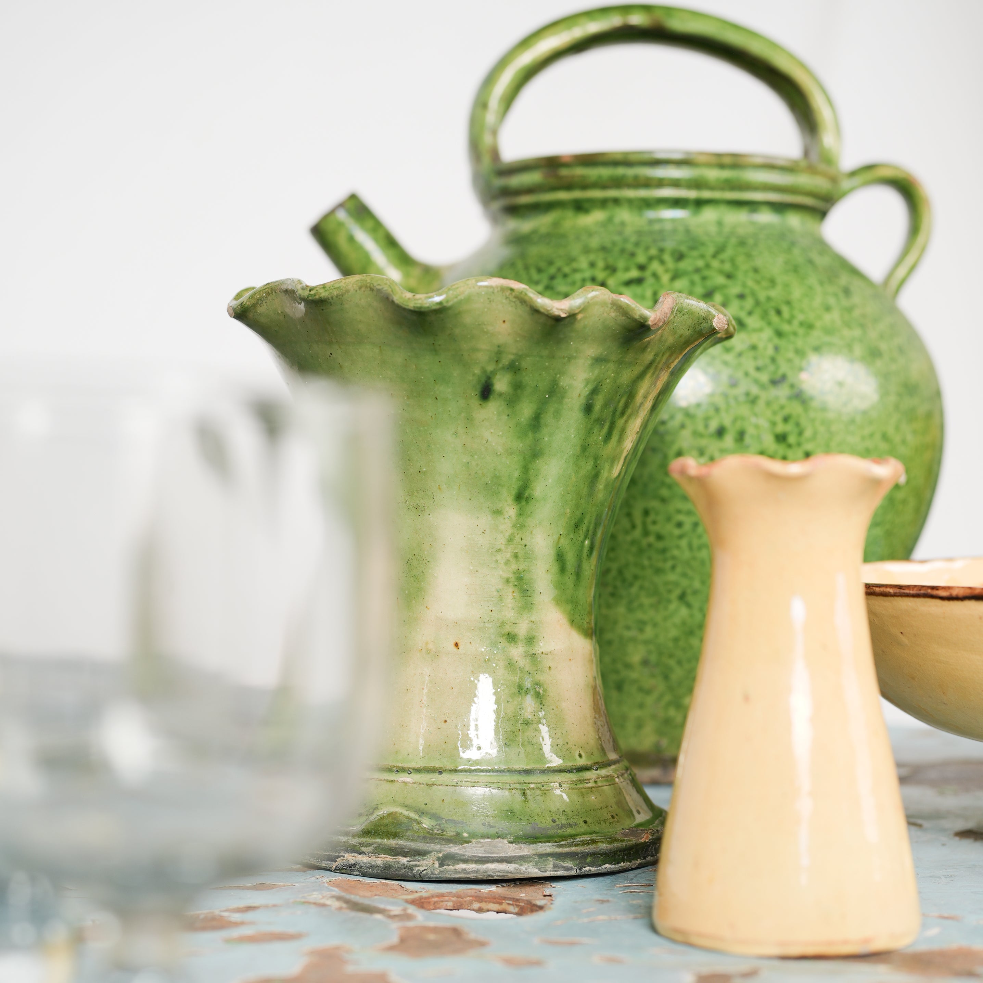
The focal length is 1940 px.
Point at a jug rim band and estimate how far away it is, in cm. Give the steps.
Position in the image: (664, 180)
Edge pixels: (481, 183), (840, 180)
Size in pixels = sqrt((840 - 481)^2 + (183 - 180)^2) = 359 px
True size: about 15.9 cm
Depth = focal length * true size / size in pixels = 1940 * 15.9 / 359 = 85.9 cm
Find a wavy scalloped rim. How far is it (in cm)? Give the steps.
Position in the image: (464, 289)
Edge pixels: (240, 293), (719, 309)
Size in pixels = sqrt((719 - 240)^2 + (309 - 293)^2) = 479 px
True size: about 16.0 cm
Depth = focal length * true size / size in pixels = 1940 * 16.0 / 479 = 64.8 cm
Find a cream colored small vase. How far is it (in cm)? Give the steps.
Position in the image: (788, 725)
Edge pixels: (784, 462), (788, 954)
Size in pixels = sqrt((788 - 784)^2 + (954 - 462)^2) = 492 px
True size: about 15.0 cm
Depth = focal length * true size / size in pixels = 1940 * 15.0 / 492 = 59.1 cm
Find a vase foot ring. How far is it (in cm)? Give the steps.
Position in the image: (487, 856)
Edge pixels: (308, 862), (656, 853)
Size in pixels = sqrt((656 - 308)^2 + (862 - 853)^2) = 348 px
True size: about 12.0 cm
Depth = focal length * true size / size in pixels = 1940 * 12.0 / 348 = 66.9 cm
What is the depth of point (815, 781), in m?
0.585
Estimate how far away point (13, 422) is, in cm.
50.2
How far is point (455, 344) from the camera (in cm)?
65.9
